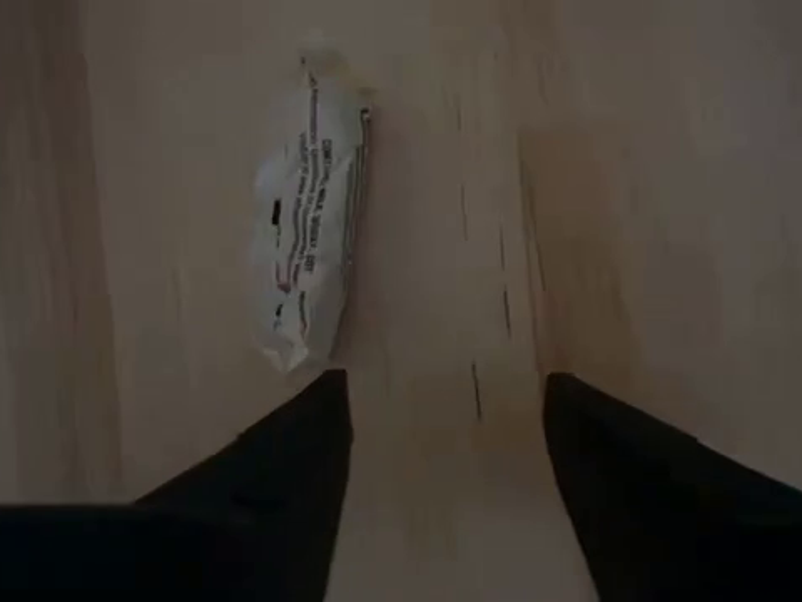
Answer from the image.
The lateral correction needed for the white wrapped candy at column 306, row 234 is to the left.
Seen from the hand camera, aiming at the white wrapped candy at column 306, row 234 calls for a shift up.
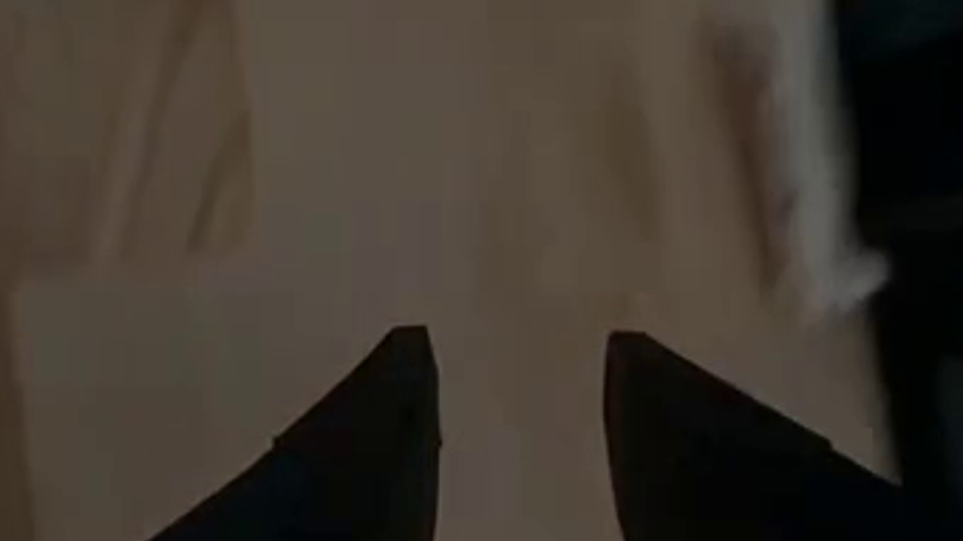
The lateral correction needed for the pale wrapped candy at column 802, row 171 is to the right.
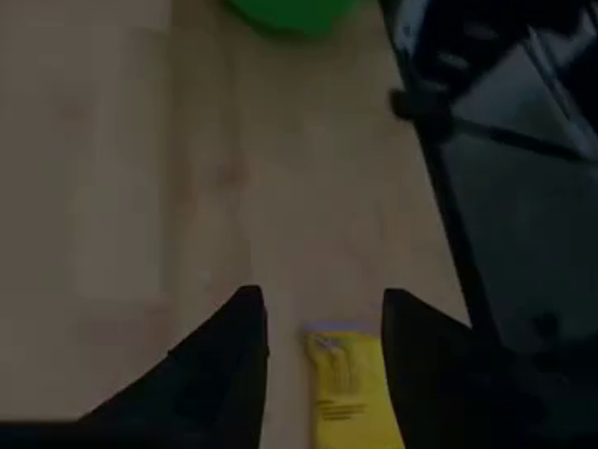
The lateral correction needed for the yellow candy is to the right.
